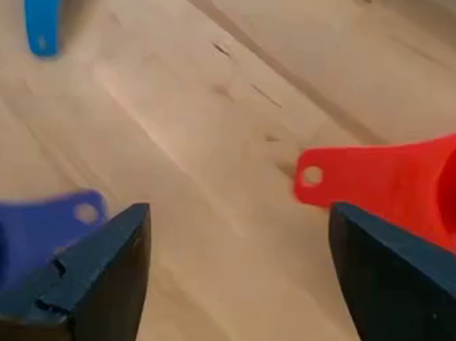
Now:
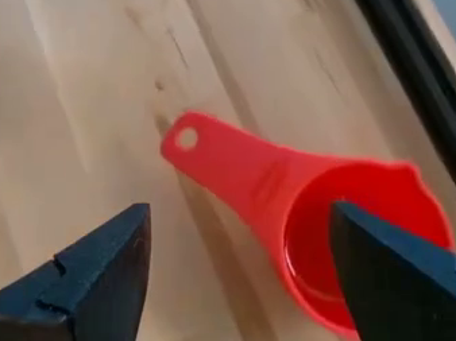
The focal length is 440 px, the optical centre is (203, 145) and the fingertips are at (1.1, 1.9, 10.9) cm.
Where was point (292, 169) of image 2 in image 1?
[420, 161]
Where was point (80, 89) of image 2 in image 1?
[209, 172]
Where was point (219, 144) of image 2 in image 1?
[342, 168]
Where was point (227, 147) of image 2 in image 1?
[350, 168]
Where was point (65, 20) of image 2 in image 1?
[172, 122]
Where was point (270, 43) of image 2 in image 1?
[347, 53]
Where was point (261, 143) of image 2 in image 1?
[381, 150]
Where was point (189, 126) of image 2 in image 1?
[308, 165]
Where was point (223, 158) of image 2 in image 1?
[351, 179]
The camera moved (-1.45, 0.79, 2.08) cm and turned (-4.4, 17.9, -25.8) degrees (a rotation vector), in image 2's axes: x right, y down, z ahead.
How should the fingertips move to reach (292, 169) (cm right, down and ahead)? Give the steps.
Match in image 1: (420, 161)
Lens distortion: small
Corrected for the turn = (420, 161) rotated by (4.4, -17.9, 25.8) degrees = (253, 183)
Parallax in x = 253 - 292 = -39 px
Pixels from centre = 253 - 203 = 50 px
Depth = (focal length * move right - pixels from centre * move ahead) / parallax = (440 * (-1.45) - 50 * 2.08) / (-39) = (-638 - 104) / (-39) = -742 / (-39) = 19.0 cm
Right of the camera = (x - centre x) * depth / focal length = (292 - 203) * 19.0 / 440 = 3.8 cm
Down from the camera = (y - centre y) * depth / focal length = (169 - 145) * 19.0 / 440 = 1.0 cm
Offset = (right, down, depth) - fingertips = (3.8, 1.0, 19.0) - (1.1, 1.9, 10.9) = (2.7, -0.9, 8.1) cm
Between the fingers? no
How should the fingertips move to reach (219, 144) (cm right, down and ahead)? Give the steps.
Match in image 1: (342, 168)
Lens distortion: small
Corrected for the turn = (342, 168) rotated by (4.4, -17.9, 25.8) degrees = (189, 160)
Parallax in x = 189 - 219 = -30 px
Pixels from centre = 189 - 203 = -14 px
Depth = (focal length * move right - pixels from centre * move ahead) / parallax = (440 * (-1.45) - (-14) * 2.08) / (-30) = (-638 - (-29.12)) / (-30) = -608.88 / (-30) = 20.3 cm
Right of the camera = (x - centre x) * depth / focal length = (219 - 203) * 20.3 / 440 = 0.7 cm
Down from the camera = (y - centre y) * depth / focal length = (144 - 145) * 20.3 / 440 = 0.0 cm
Offset = (right, down, depth) - fingertips = (0.7, 0.0, 20.3) - (1.1, 1.9, 10.9) = (-0.4, -1.9, 9.4) cm
Between the fingers? no
